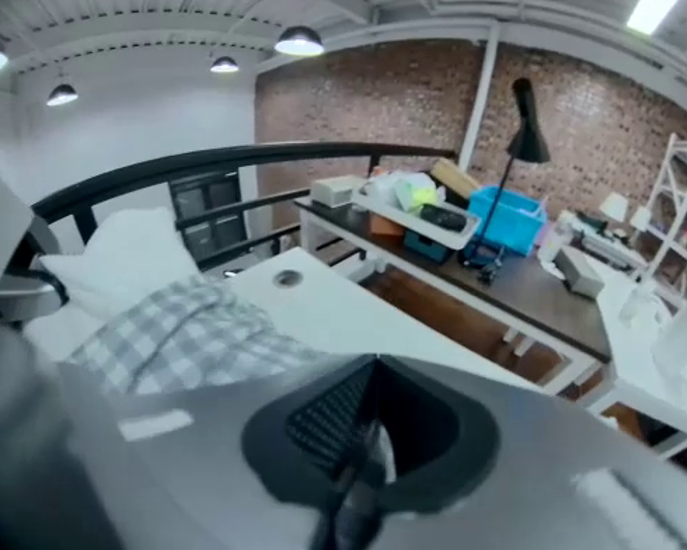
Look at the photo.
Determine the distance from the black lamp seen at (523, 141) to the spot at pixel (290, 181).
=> 519.0 cm
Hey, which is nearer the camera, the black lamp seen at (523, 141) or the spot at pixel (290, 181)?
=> the black lamp seen at (523, 141)
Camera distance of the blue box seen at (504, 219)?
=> 61.7 cm
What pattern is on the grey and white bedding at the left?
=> A checked pattern
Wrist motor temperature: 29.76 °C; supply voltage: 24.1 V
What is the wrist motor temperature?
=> 29.76 °C
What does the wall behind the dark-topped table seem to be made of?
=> It seems to be made of brick.
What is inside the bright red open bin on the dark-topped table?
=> The bright open bin on the table is blue, not red.
